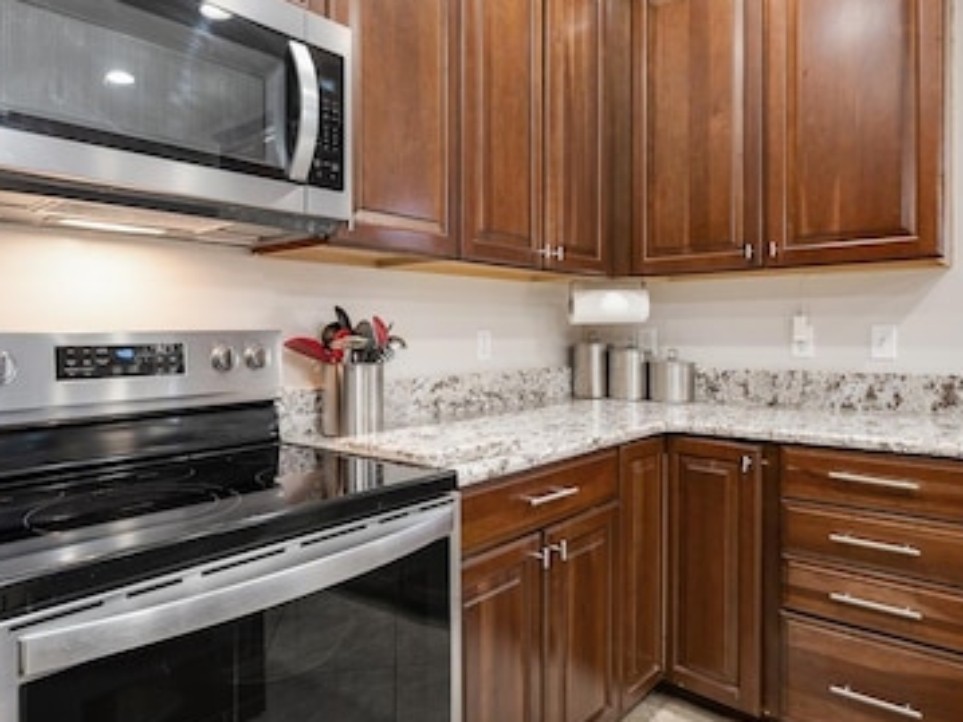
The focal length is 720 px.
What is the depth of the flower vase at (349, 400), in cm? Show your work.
Opposite edges: (354, 362), (354, 437)
Real size ~ 19.9 cm
Size in the image = 437 - 362 = 75 px
Distance = focal length * real size / size in the image = 720 * 19.9 / 75 = 191.0 cm
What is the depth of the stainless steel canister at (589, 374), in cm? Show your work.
Opposite edges: (589, 341), (588, 400)
Real size ~ 23.4 cm
Size in the image = sqrt((589 - 588)**2 + (400 - 341)**2) = 59 px
Distance = focal length * real size / size in the image = 720 * 23.4 / 59 = 285.6 cm
